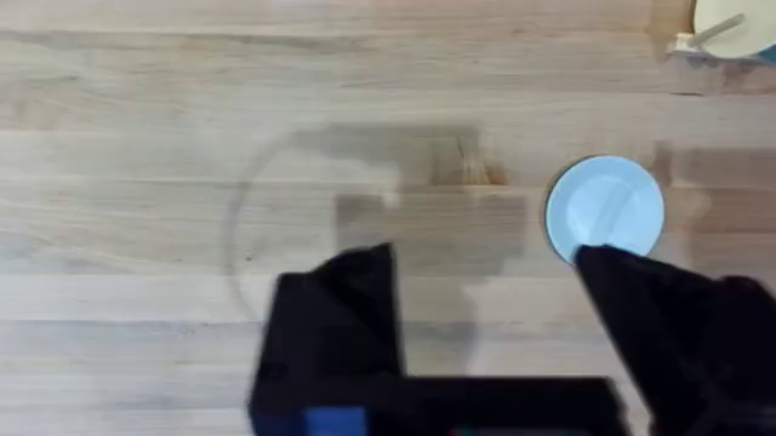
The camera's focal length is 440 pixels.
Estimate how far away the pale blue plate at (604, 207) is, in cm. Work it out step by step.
True size ~ 11.8 cm
Edge pixels: (543, 213), (664, 201)
Size in the image = sqrt((664 - 543)**2 + (213 - 201)**2) = 122 px
Distance from the camera = focal length * true size / size in the image = 440 * 11.8 / 122 = 42.6 cm
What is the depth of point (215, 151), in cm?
42.4
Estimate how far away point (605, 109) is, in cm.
42.8
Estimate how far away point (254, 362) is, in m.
0.44
